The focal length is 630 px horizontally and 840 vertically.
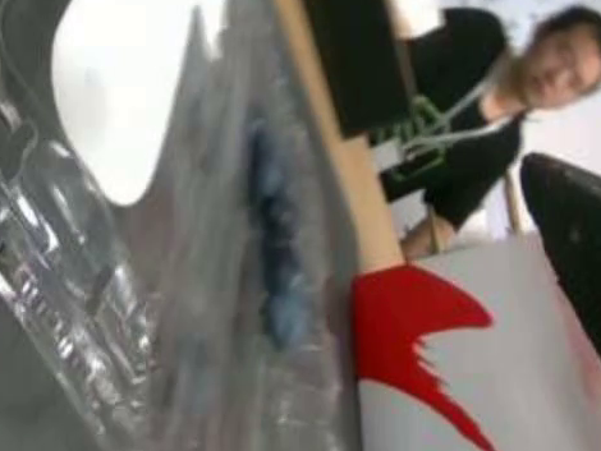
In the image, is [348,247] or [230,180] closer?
[230,180]

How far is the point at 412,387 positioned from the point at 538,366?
3.03 inches

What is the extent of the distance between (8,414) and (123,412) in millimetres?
45

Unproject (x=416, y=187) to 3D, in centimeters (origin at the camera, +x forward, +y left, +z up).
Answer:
(210.7, -36.8, 9.7)

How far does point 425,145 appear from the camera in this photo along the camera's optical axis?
2.028 m

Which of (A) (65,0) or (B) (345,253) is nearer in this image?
(A) (65,0)

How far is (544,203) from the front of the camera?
12.0 cm

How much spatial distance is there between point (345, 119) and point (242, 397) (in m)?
0.403

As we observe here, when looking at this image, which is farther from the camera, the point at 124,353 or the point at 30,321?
the point at 124,353

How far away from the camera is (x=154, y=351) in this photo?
0.637ft

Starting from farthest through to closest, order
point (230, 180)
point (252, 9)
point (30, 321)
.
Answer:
point (252, 9) → point (230, 180) → point (30, 321)

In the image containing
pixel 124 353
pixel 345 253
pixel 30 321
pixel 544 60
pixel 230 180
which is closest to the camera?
pixel 30 321

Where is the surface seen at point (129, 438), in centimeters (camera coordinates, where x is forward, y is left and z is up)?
(17.3, 4.7, -4.4)

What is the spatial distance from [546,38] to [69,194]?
1.911m

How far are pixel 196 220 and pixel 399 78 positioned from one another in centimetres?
40.1

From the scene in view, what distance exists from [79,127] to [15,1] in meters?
0.033

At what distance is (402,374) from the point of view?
44.7cm

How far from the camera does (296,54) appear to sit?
51.4cm

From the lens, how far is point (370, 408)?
447mm

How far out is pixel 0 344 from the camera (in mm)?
131

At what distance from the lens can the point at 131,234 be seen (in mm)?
193

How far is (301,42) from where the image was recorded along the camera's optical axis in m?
0.546

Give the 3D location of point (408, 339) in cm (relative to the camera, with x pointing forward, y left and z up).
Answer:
(45.8, -7.3, -5.8)
